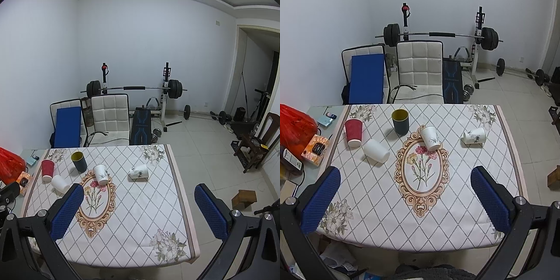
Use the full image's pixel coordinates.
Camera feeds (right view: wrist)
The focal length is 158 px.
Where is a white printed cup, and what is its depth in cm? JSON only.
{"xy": [430, 138], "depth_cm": 65.6}
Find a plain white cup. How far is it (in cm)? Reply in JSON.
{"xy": [376, 150], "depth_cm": 63.1}
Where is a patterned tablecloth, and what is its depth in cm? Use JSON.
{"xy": [378, 190], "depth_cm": 58.0}
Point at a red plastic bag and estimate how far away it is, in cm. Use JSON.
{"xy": [289, 123], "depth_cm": 62.7}
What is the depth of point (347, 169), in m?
0.649
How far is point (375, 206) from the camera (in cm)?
53.5
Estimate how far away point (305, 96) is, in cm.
92.0
